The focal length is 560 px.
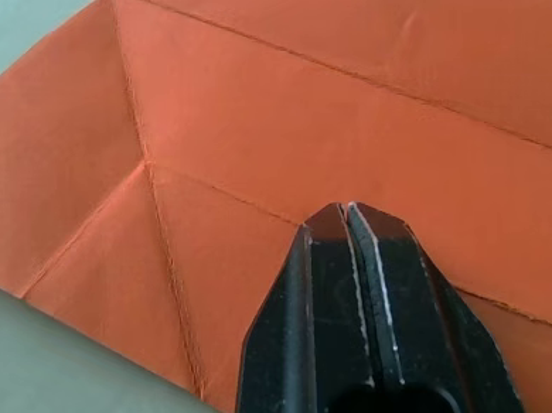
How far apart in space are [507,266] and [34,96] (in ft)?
0.32

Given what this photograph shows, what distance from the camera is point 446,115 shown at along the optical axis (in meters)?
0.11

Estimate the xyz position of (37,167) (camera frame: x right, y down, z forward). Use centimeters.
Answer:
(-4.5, -0.7, 10.7)

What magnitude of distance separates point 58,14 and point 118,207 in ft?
0.18

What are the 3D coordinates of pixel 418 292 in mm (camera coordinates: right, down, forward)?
(17, 10, 65)

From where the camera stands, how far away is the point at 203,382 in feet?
0.30

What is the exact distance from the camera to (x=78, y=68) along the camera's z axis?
120 millimetres

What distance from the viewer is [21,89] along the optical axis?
117 mm

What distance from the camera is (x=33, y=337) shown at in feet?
0.32

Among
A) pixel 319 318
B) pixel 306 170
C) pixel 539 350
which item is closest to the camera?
pixel 319 318

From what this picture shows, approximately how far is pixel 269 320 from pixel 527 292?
0.05 m

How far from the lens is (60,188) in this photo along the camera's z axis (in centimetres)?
10.6

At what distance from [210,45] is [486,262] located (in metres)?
0.07

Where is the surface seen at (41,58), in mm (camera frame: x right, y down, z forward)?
(-51, -32, 122)

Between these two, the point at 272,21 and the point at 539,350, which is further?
the point at 272,21

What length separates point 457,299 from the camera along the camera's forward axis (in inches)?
2.77

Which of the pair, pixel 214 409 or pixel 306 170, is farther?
pixel 306 170

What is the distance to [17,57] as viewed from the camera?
12.6 centimetres

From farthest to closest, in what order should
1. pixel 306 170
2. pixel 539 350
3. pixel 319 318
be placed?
pixel 306 170
pixel 539 350
pixel 319 318

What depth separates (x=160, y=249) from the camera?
10.1 cm

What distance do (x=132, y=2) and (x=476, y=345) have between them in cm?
10.9

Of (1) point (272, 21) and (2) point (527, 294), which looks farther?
(1) point (272, 21)

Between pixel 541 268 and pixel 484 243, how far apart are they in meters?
0.01
